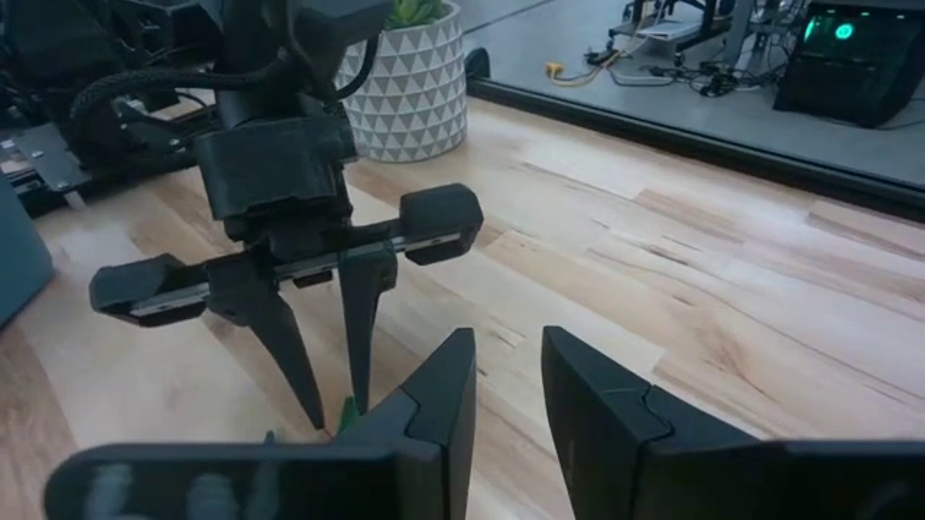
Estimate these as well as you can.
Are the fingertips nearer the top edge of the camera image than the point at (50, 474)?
Yes.
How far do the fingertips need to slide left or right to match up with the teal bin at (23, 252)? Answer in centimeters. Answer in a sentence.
The TCP must translate sideways to align with the teal bin at (23, 252), by 33.7 centimeters left.
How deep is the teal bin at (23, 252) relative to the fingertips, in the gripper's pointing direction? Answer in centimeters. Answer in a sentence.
Looking down the gripper's axis, the fingertips are behind the teal bin at (23, 252) by 22.8 centimeters.
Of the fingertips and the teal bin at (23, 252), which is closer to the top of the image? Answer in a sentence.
The teal bin at (23, 252) is closer to the top edge than the fingertips.
